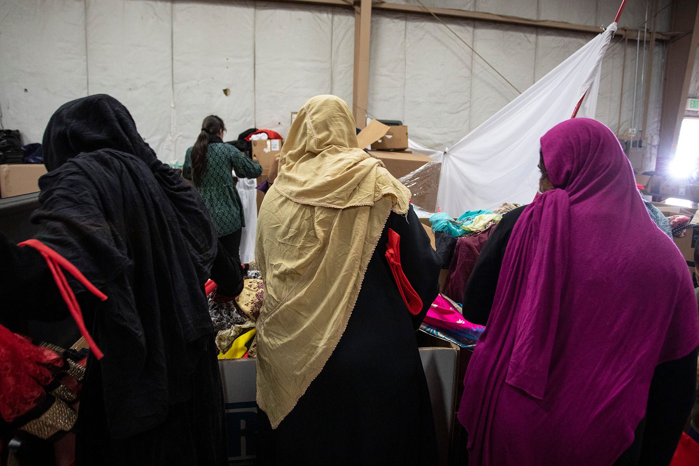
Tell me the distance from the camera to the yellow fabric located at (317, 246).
1.53 m.
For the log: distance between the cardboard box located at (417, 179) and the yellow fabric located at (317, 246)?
1.77 m.
